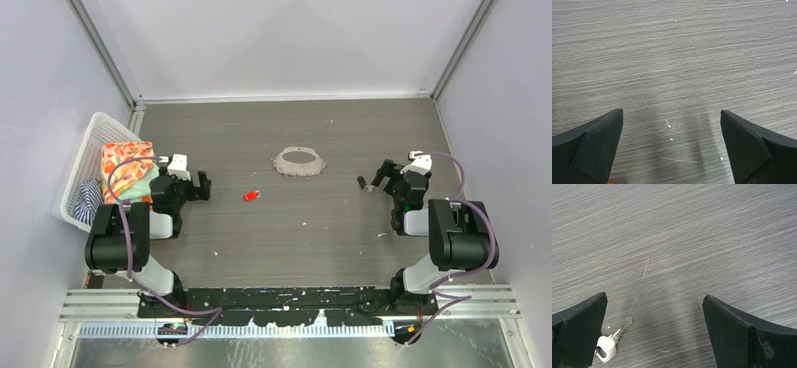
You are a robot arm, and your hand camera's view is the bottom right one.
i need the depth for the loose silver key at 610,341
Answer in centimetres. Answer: Around 17.3 cm
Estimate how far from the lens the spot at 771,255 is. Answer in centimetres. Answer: Around 19.7 cm
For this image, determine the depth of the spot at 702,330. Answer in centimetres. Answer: Around 17.3 cm
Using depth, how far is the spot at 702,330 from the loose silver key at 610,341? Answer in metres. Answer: Around 0.099 m
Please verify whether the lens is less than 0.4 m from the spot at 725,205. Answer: Yes
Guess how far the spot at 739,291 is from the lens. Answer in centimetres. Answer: Around 18.5 cm
